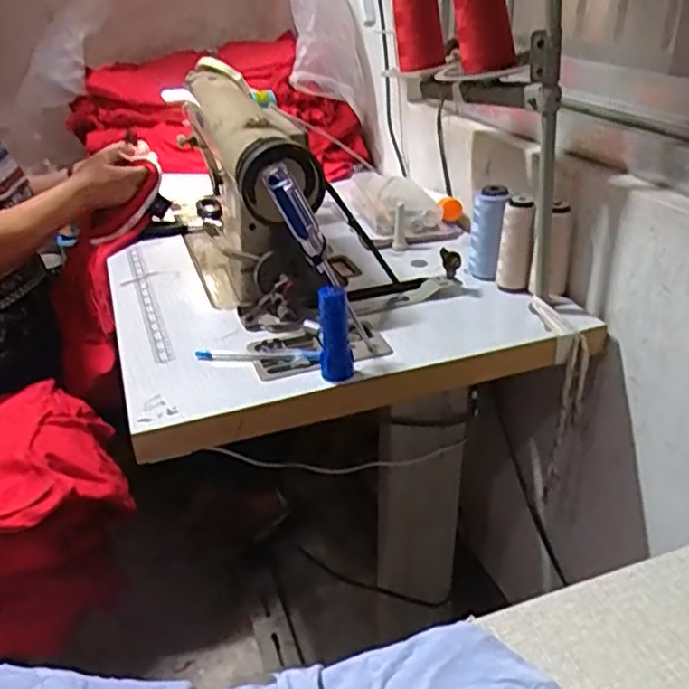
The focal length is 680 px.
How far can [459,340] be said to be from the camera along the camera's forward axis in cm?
82.1

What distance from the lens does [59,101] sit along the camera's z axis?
1505 millimetres

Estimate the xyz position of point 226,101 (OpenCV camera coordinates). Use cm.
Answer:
(-18.9, -38.9, 108.4)

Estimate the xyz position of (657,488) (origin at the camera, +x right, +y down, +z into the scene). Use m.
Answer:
(0.355, 0.163, 0.766)

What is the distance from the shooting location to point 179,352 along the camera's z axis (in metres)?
0.758

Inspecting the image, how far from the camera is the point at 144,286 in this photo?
91.0cm

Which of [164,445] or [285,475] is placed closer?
[164,445]

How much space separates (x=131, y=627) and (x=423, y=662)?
1214 millimetres

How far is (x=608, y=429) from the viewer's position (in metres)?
0.844

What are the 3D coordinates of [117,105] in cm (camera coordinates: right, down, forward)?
(-45.6, -48.0, 135.6)

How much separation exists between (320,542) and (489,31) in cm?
106.6

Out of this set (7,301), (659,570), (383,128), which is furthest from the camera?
(383,128)

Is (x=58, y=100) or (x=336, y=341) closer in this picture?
(x=336, y=341)

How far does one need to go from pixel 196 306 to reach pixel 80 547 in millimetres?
319

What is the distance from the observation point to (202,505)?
1.480 m

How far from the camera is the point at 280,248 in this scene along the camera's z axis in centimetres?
83.3

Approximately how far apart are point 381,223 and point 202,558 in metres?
0.863

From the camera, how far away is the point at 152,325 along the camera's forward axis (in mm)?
817

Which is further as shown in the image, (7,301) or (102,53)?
(102,53)

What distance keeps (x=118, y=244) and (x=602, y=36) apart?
2.702ft

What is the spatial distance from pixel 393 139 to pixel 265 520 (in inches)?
32.43

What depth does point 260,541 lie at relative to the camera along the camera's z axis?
1.453m

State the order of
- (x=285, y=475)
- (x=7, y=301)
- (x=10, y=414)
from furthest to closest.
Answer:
(x=285, y=475)
(x=7, y=301)
(x=10, y=414)
